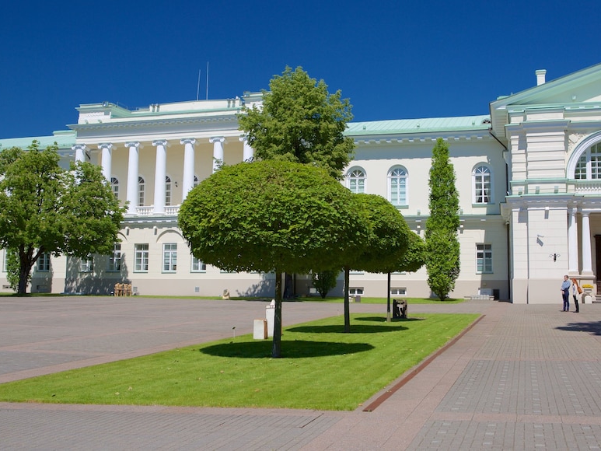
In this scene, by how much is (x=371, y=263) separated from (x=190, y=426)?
467 inches

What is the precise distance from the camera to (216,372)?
1099 cm

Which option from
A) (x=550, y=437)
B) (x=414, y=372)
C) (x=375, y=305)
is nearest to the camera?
(x=550, y=437)

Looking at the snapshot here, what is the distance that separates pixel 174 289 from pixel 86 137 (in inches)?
562

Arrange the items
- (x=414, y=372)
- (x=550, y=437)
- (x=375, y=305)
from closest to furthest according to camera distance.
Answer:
(x=550, y=437) < (x=414, y=372) < (x=375, y=305)

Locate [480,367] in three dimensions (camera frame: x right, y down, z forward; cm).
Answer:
(332, 263, 1148)

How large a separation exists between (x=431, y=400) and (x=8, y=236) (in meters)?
39.1

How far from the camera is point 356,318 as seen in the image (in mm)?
23920

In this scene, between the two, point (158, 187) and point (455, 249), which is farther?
point (158, 187)

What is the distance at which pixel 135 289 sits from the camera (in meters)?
46.7

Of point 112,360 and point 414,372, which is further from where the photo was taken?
point 112,360

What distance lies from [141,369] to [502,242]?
1316 inches

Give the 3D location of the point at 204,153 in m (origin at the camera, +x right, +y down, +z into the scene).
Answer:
(-7.51, -5.62, 49.26)

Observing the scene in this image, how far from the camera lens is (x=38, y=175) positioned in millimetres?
43429

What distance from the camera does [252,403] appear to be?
8476mm

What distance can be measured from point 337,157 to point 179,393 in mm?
29057

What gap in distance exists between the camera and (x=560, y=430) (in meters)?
6.88

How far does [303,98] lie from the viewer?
37176 mm

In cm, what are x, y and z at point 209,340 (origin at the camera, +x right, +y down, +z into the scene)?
(-234, 296, 1626)

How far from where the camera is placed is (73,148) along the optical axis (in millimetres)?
50376

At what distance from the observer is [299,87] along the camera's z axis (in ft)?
123

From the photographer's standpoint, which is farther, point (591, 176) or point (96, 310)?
point (591, 176)

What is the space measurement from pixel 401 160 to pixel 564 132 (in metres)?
12.4
